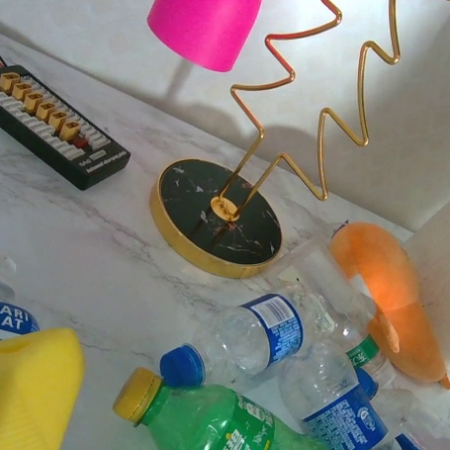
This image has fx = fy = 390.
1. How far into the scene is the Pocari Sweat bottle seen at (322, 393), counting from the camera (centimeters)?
30.6 cm
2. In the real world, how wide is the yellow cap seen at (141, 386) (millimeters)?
19 mm
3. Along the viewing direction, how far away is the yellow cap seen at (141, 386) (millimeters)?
229 mm
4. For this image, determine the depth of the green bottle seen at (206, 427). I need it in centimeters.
22.7 cm
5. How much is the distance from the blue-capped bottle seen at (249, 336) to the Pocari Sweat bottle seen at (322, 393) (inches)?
3.0 in
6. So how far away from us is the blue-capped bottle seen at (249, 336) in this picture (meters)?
0.292 m
